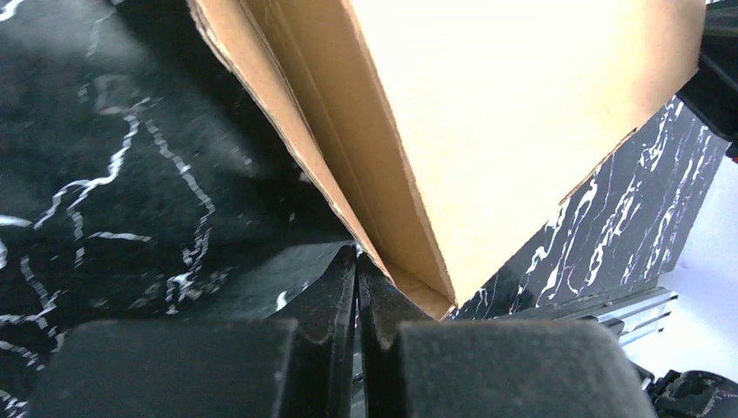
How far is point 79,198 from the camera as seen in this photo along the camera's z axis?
0.11 m

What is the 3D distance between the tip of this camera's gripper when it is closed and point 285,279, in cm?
3.7

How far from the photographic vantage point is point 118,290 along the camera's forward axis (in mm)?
128

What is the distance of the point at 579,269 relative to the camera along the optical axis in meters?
0.34

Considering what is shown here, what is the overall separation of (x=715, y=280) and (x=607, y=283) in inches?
10.30

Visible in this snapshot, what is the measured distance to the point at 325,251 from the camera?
6.78 inches

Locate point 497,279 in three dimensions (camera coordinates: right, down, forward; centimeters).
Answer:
(9.5, 4.7, 26.4)

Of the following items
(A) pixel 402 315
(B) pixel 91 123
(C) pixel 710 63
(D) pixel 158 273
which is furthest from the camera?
(C) pixel 710 63

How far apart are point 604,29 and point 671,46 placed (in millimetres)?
60

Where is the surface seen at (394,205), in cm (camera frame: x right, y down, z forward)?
(1.0, -0.2, 11.9)

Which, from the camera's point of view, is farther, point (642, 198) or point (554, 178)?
point (642, 198)

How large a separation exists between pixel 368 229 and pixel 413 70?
0.215 ft

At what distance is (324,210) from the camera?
0.17 metres

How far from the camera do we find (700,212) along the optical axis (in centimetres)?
51.1

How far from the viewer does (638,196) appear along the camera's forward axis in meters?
0.36

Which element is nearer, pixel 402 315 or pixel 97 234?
pixel 402 315

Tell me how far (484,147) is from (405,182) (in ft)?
0.10

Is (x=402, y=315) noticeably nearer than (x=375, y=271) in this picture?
Yes

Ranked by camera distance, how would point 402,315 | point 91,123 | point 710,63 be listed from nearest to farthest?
point 402,315, point 91,123, point 710,63

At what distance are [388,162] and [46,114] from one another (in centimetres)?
9.6

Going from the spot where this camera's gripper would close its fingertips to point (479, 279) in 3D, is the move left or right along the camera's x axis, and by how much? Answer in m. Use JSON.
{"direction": "right", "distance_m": 0.045}

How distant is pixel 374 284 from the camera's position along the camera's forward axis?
0.10m

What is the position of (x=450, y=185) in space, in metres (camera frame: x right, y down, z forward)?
(0.027, -0.008, 0.114)

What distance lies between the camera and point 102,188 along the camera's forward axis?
116 millimetres

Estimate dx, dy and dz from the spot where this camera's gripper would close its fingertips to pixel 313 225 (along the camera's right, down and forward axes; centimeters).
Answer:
(-1.9, -1.2, 1.5)

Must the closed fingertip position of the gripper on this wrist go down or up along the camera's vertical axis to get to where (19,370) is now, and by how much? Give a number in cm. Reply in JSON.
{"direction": "down", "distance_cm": 3.3}
